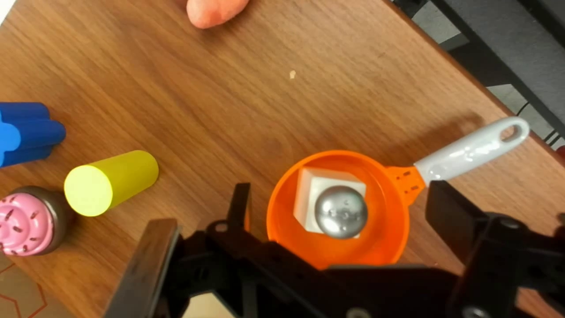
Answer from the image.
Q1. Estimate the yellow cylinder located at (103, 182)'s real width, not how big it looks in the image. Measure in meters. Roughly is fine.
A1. 0.03 meters wide.

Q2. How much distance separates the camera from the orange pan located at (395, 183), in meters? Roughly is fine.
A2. Roughly 0.20 meters from the viewpoint.

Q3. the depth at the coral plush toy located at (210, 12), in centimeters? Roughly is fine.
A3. I'd say 19 centimeters.

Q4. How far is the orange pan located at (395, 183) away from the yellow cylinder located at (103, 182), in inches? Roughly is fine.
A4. ~7 inches

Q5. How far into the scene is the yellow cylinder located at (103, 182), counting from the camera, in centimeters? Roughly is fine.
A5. It's roughly 19 centimeters from the lens.

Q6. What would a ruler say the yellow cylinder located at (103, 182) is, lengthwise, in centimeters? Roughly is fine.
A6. It's about 6 centimeters long.

